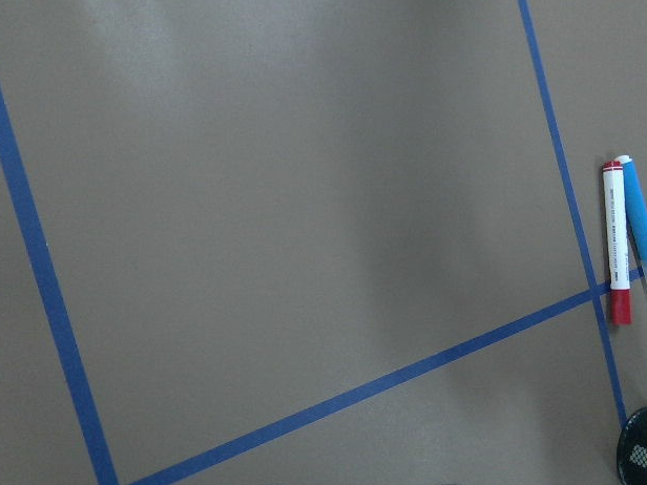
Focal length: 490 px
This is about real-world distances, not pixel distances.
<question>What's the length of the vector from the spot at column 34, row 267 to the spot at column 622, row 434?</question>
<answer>479 millimetres</answer>
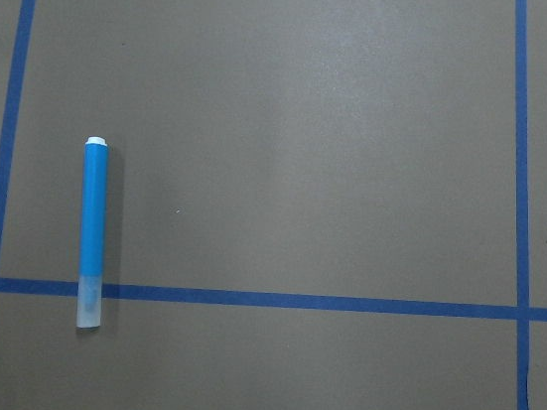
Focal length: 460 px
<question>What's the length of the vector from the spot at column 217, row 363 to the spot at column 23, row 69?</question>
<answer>260 millimetres</answer>
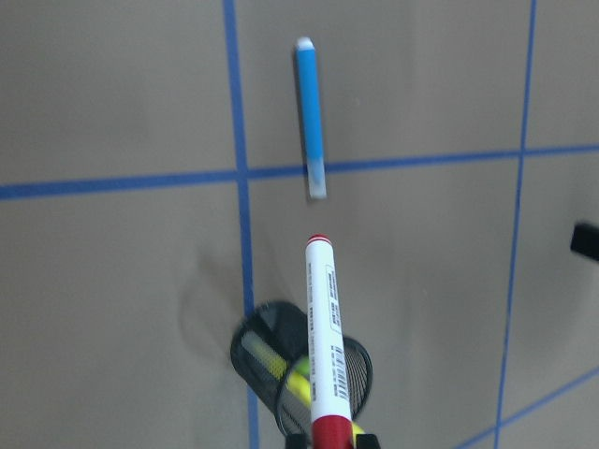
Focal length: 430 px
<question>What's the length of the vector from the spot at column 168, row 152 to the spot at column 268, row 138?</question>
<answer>87 millimetres</answer>
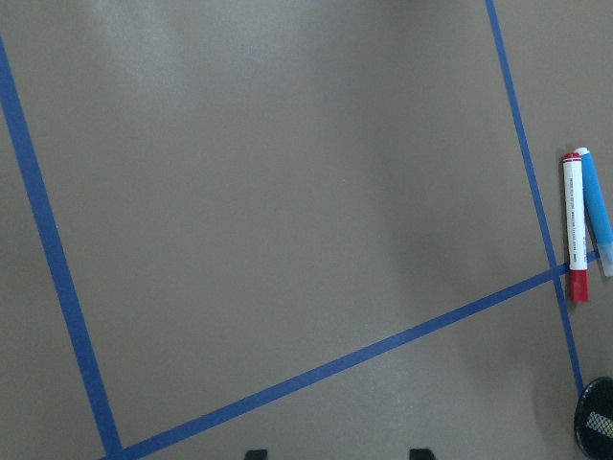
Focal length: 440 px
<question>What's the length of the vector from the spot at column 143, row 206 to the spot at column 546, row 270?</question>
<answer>364 millimetres</answer>
